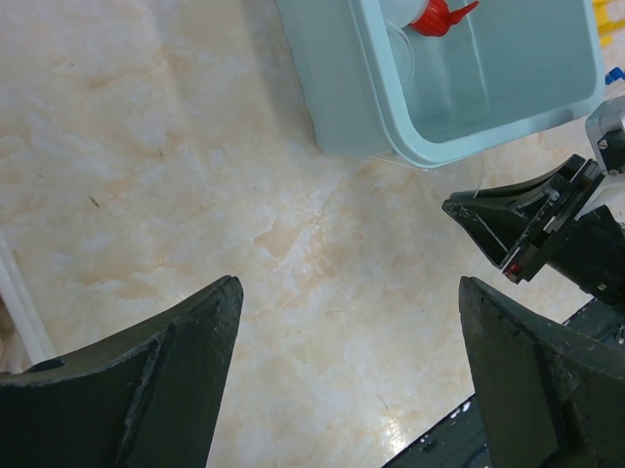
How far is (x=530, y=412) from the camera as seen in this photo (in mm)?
86

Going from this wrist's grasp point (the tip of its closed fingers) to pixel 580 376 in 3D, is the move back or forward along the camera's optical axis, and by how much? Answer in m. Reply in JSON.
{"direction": "back", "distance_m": 0.082}

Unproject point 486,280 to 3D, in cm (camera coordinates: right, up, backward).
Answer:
(19.5, -5.2, -45.6)

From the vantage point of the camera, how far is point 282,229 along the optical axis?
1.166ft

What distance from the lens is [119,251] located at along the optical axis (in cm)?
30.6

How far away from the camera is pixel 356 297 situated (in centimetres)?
38.5

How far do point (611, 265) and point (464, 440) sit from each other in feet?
0.846

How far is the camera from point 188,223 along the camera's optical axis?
12.78 inches

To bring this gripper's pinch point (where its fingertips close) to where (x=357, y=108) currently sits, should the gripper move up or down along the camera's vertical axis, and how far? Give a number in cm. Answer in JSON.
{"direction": "up", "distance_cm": 10.3}

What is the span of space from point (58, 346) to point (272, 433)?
0.174 metres

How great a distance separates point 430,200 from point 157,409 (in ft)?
1.217

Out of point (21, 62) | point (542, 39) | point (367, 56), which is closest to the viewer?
point (367, 56)

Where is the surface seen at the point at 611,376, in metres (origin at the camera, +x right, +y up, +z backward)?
(0.046, -0.022, -0.060)

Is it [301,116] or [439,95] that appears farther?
[439,95]

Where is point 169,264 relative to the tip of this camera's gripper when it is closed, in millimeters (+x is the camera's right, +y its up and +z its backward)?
(-117, -3, -170)

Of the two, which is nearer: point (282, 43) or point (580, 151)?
point (282, 43)

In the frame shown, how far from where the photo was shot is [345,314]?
0.380 meters

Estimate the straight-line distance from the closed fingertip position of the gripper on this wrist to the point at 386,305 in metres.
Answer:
0.261

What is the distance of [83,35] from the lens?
29.6 cm

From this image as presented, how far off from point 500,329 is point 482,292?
0.72 inches

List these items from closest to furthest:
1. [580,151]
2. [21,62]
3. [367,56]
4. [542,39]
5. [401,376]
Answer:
1. [367,56]
2. [21,62]
3. [542,39]
4. [401,376]
5. [580,151]

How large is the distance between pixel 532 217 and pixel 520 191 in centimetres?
3.4

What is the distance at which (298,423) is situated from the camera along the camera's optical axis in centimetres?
36.2

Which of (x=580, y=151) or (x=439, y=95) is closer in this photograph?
(x=439, y=95)

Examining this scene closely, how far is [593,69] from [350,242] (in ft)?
0.784

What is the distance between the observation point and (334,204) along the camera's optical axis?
375 millimetres

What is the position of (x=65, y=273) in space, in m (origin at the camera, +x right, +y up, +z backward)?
(-0.163, -0.026, -0.292)
